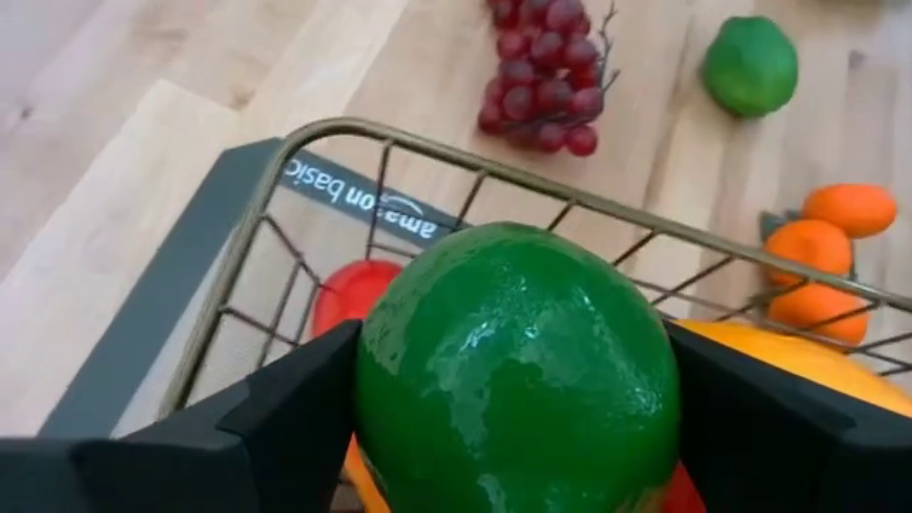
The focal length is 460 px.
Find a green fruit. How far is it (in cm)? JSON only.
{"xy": [517, 412], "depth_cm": 6.9}
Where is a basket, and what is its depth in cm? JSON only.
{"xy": [245, 348], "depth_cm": 21.7}
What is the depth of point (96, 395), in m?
0.199
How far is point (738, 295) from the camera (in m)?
0.287
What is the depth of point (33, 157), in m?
0.219
